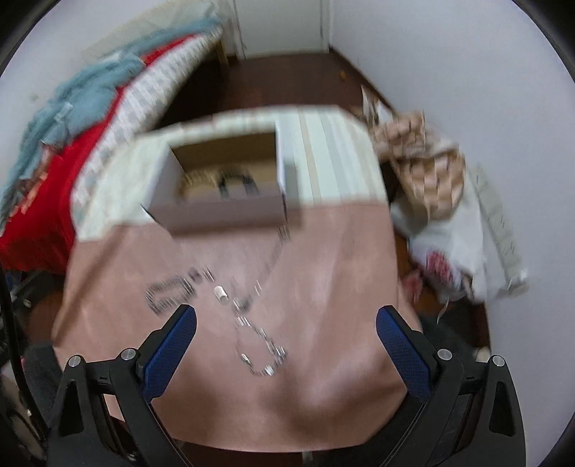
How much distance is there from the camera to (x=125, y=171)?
0.369 m

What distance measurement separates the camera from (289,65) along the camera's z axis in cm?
144.1

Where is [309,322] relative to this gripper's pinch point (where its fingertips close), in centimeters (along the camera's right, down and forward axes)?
(2.6, 5.3, 11.3)

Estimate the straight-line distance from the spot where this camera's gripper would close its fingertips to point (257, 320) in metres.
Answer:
0.133

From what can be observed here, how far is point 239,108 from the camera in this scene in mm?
1164

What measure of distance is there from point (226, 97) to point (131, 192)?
1296 millimetres

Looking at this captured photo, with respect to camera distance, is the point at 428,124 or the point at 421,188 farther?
the point at 428,124

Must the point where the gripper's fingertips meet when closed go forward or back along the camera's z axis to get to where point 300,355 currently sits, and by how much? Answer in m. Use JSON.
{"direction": "forward", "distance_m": 0.098}

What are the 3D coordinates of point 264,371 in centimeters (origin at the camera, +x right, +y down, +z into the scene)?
(-2.4, 14.4, 22.1)

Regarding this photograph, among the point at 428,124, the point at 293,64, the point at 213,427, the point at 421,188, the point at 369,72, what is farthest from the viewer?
the point at 293,64

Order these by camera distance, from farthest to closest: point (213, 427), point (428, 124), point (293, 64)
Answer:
point (293, 64), point (428, 124), point (213, 427)

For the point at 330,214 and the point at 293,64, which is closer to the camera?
the point at 330,214

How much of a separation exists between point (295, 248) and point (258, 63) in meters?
2.101

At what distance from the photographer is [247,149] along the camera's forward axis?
0.315 m

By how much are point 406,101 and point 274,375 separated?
1242mm

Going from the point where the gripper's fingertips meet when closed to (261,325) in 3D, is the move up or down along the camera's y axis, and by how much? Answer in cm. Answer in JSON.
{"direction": "down", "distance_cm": 5.8}

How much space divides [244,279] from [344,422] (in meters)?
0.216

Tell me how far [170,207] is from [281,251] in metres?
0.149

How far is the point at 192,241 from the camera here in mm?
294

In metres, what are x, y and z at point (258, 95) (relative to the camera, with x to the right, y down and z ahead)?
(-0.182, -0.992, 1.223)

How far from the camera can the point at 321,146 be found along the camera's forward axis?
35.1cm

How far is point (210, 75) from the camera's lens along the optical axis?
1.481 m

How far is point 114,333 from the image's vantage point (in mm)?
240

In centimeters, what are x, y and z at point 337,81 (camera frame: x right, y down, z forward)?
(38.5, -120.8, 127.9)

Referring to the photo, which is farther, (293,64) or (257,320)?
(293,64)

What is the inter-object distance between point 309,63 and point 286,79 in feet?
1.450

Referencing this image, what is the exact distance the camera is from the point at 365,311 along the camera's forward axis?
24.2cm
